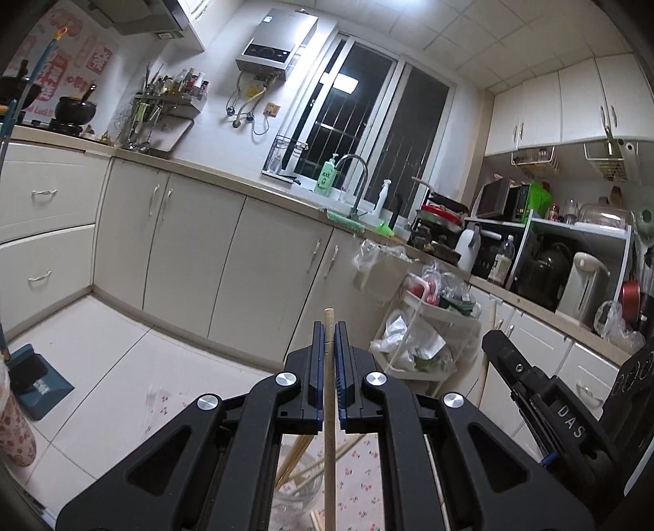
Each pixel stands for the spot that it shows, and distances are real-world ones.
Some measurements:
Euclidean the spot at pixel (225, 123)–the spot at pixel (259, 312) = 118.2 centimeters.
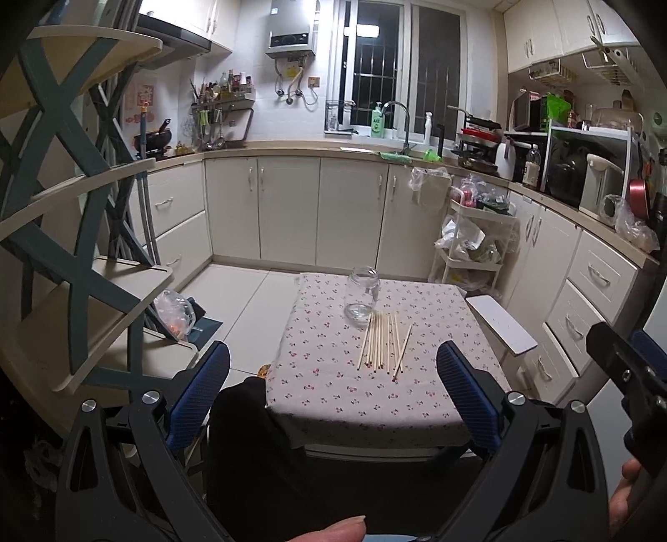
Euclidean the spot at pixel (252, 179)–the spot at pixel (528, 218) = 155.2 centimeters.
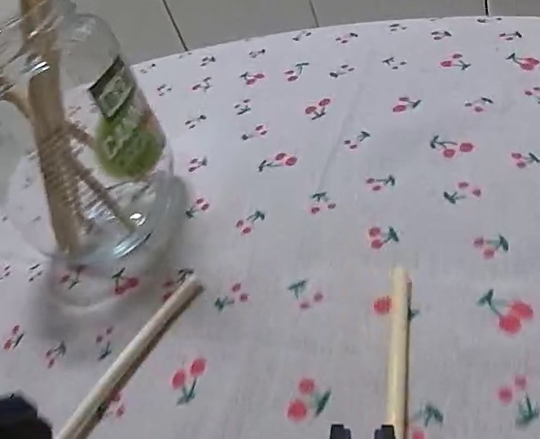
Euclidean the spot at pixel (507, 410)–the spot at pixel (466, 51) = 20.0 centimeters.
